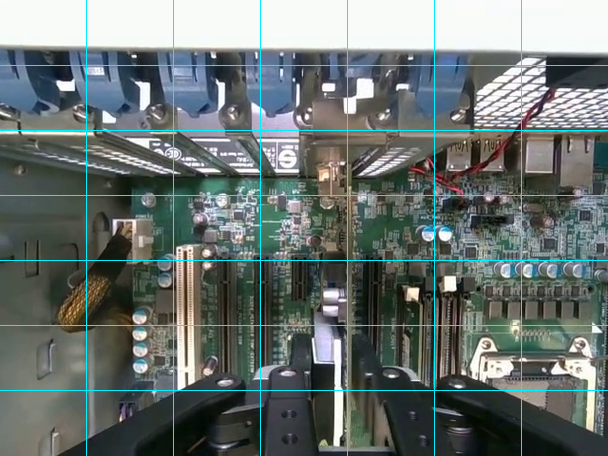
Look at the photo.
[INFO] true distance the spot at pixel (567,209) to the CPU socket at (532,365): 92 mm
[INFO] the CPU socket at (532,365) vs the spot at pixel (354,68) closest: The spot at pixel (354,68)
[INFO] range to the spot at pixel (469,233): 213 mm
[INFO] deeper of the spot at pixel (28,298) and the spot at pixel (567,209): The spot at pixel (567,209)
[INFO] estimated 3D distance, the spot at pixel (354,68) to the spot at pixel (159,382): 196 mm
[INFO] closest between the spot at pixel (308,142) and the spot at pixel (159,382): The spot at pixel (308,142)
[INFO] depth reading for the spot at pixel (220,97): 98 mm
